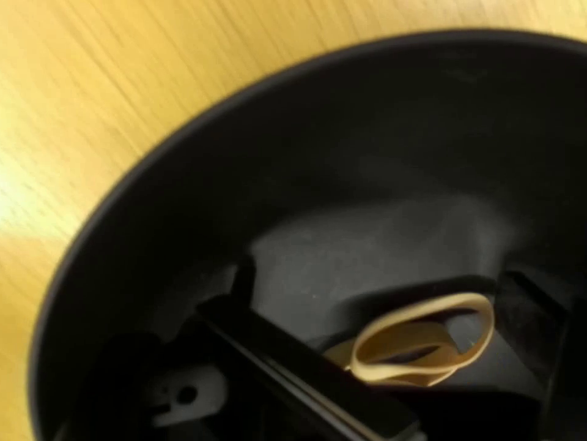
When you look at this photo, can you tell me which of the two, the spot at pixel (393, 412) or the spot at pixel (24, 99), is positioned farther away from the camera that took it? spot at pixel (24, 99)
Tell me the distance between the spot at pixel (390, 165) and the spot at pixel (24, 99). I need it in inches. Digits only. 4.4
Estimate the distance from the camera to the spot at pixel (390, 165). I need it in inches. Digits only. 5.5
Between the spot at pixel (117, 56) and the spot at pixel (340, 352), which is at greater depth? spot at pixel (340, 352)
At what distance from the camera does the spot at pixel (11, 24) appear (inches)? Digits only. 4.8
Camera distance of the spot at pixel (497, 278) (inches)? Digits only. 6.4
